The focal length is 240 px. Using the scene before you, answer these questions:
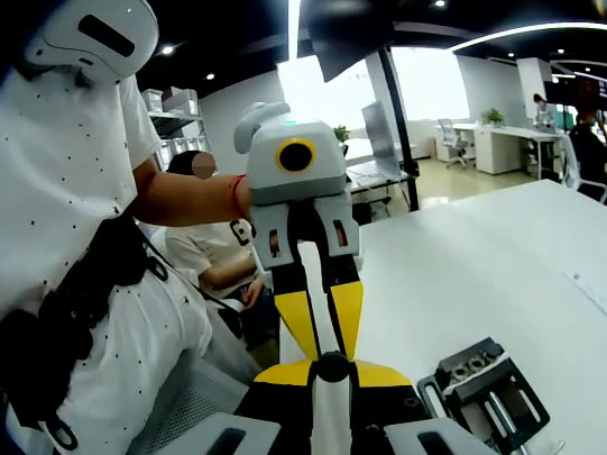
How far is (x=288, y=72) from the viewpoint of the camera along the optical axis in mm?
3722

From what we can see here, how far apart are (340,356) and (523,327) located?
339 millimetres

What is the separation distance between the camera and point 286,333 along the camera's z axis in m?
0.391

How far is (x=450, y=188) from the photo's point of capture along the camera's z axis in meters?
2.703

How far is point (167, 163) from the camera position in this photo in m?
1.826

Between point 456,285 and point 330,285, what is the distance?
347mm

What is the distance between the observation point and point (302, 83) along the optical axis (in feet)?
12.429

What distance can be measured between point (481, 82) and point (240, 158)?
5.327 m

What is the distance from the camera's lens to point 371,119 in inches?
31.85

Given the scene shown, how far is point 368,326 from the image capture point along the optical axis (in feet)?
1.158

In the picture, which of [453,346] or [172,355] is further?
[453,346]

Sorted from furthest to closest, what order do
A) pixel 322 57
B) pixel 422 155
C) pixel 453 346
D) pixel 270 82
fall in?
pixel 422 155, pixel 270 82, pixel 322 57, pixel 453 346

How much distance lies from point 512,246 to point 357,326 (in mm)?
517

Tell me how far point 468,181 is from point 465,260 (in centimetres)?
320.4

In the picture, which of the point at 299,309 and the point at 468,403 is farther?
the point at 468,403

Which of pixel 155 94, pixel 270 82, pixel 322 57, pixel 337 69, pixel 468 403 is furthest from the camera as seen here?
pixel 270 82

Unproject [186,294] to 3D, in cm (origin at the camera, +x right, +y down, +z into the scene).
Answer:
(-14.9, 8.1, 26.5)

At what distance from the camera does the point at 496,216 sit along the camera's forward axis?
521 millimetres

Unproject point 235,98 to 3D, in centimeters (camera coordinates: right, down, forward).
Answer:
(-133.9, -246.1, 392.0)

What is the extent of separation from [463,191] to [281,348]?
10.039ft

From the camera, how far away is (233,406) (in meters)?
0.227

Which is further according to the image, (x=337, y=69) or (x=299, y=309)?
(x=337, y=69)

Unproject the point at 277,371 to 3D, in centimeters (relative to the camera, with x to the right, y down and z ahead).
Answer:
(-1.2, 5.9, 8.5)
